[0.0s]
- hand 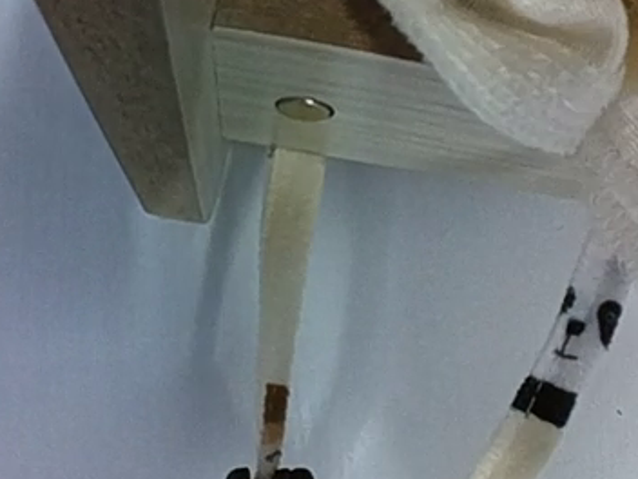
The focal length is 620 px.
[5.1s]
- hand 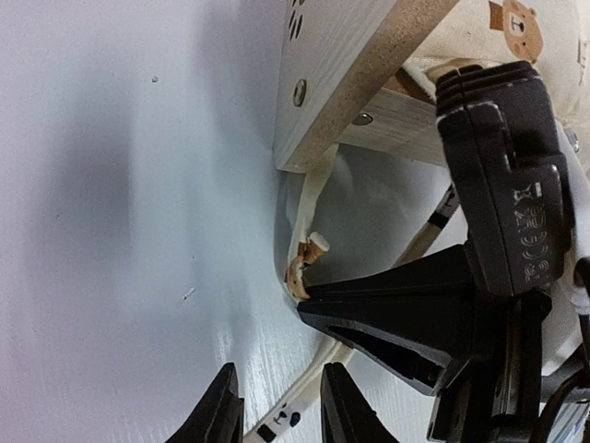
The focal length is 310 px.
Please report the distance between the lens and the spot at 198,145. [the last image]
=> Depth: 15.6 cm.
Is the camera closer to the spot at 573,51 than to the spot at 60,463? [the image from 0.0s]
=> yes
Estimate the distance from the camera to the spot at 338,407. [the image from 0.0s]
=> The spot at 338,407 sits about 14.8 cm away.
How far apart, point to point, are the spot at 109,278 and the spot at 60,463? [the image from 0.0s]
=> Looks like 4.6 cm.
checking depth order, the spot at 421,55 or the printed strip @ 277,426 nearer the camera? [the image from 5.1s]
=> That would be the spot at 421,55.
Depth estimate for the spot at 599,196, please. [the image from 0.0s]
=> I'd say 8.0 cm.
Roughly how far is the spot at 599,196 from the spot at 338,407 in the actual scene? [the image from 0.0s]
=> I'd say 8.8 cm.
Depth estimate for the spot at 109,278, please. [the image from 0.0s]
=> Approximately 14.1 cm.
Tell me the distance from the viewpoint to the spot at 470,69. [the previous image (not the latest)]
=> Approximately 6.7 cm.
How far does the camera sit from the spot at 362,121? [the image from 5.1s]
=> 12.7 cm.
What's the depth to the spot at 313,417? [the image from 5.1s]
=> Somewhere near 14.2 cm.
